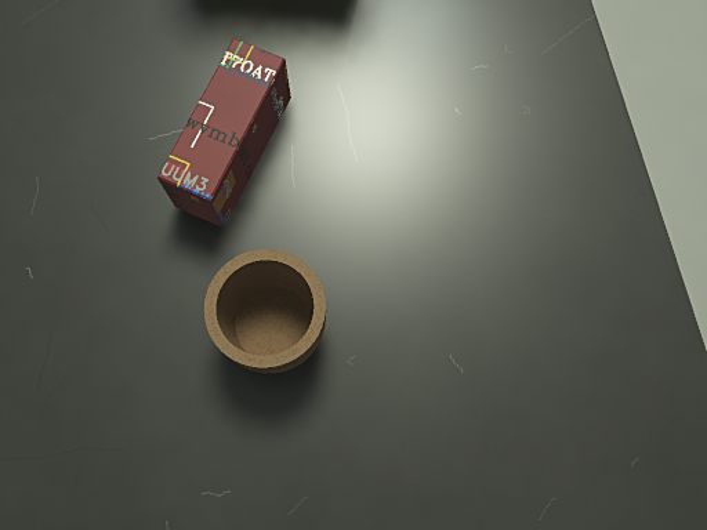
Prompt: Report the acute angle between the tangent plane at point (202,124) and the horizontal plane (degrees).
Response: 0

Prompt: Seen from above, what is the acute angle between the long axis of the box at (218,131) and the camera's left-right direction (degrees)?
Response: 66

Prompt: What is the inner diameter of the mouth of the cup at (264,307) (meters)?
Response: 0.040

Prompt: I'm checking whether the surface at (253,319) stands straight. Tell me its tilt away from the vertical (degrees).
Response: 90

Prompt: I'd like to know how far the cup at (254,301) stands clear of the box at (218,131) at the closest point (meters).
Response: 0.028

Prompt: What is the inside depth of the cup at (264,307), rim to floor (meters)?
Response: 0.036

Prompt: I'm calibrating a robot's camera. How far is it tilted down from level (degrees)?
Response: 74

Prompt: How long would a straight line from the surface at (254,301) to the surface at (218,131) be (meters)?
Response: 0.077

